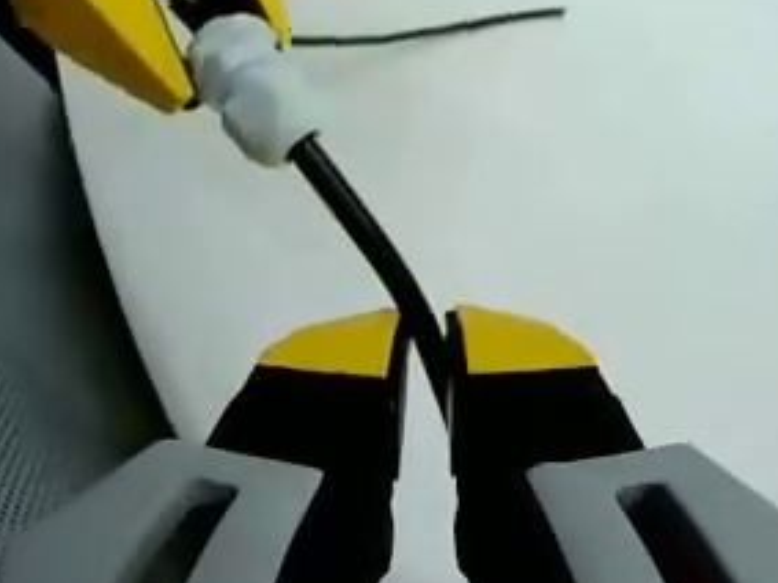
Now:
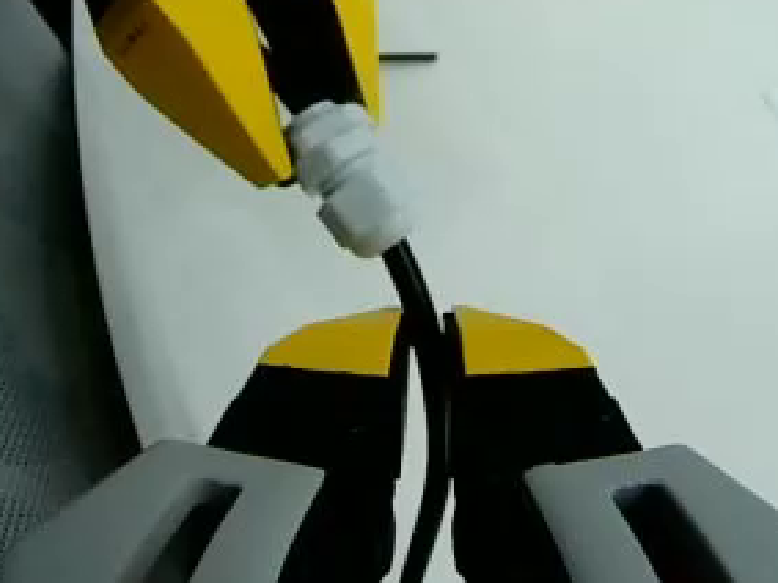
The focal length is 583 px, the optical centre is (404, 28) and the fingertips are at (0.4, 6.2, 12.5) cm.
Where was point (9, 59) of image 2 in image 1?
out of view
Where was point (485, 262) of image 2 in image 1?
[494, 217]
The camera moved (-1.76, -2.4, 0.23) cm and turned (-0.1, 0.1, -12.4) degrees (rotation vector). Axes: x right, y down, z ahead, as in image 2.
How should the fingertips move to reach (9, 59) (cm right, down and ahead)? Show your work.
Match in image 1: out of view, so can't triangulate
Estimated depth ≈ 26.8 cm
Right of the camera ≈ -21.9 cm
Down from the camera ≈ 1.7 cm
From the fingertips = (right, down, depth) - fingertips = (-21.9, 1.7, 26.8) - (0.4, 6.2, 12.5) = (-22.3, -4.5, 14.3) cm
Between the fingers? no
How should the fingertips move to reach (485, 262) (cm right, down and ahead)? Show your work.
Match in image 1: (494, 217)
Lens distortion: too large to triangulate
Estimated depth ≈ 30.3 cm
Right of the camera ≈ 4.5 cm
Down from the camera ≈ 13.0 cm
From the fingertips = (right, down, depth) - fingertips = (4.5, 13.0, 30.3) - (0.4, 6.2, 12.5) = (4.1, 6.8, 17.8) cm
Between the fingers? no
